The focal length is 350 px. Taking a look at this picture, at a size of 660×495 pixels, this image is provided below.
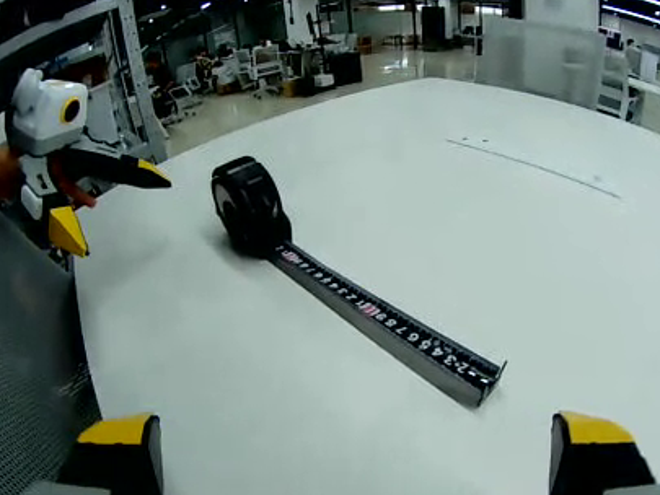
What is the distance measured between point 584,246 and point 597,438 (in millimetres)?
287

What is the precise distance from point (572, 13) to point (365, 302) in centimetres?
628.3

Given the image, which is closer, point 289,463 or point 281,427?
point 289,463

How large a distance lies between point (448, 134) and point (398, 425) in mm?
519

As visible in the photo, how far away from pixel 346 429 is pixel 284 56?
5536 millimetres

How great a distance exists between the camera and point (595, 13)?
3.271 metres

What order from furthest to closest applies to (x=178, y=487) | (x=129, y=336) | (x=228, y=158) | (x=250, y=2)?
(x=250, y=2) > (x=228, y=158) > (x=129, y=336) > (x=178, y=487)

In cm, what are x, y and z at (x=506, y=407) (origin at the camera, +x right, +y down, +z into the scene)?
(10.7, 9.9, 17.6)

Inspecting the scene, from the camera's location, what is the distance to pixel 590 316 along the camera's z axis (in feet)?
0.703

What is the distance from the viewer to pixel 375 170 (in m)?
0.463

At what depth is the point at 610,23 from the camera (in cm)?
330.6

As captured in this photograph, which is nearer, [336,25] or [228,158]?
[228,158]

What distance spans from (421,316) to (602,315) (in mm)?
157

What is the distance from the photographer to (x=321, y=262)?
29.8cm

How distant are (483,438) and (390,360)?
0.269ft

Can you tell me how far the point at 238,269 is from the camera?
0.323m

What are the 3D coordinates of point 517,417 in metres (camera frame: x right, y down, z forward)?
(0.112, 0.104, 0.168)

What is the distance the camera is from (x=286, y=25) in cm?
548.9

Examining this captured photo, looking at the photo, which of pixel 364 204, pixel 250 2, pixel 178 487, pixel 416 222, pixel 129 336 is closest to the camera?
pixel 178 487

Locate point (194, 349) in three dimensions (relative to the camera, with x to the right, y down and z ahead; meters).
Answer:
(-0.107, 0.079, 0.248)

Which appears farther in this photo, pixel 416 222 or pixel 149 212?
pixel 149 212

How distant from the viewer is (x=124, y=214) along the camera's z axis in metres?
0.479

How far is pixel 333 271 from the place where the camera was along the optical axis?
28.7cm
